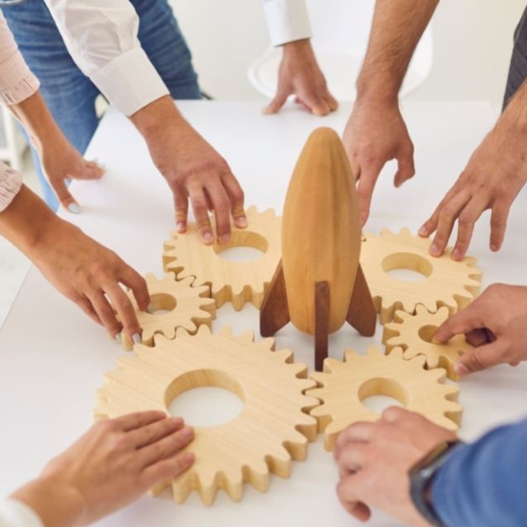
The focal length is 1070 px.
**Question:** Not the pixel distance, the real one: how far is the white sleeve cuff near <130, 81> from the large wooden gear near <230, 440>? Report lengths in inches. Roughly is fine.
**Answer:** 21 inches

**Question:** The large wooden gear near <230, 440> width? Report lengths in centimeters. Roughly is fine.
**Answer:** 20 centimeters

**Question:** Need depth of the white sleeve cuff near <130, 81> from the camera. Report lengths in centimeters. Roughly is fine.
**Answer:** 137 centimeters

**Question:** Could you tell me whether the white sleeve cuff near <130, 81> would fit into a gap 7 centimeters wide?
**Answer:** no

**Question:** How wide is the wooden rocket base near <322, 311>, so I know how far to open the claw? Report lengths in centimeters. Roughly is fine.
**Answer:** 12 centimeters

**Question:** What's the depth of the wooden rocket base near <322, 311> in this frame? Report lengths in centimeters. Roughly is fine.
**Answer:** 108 centimeters

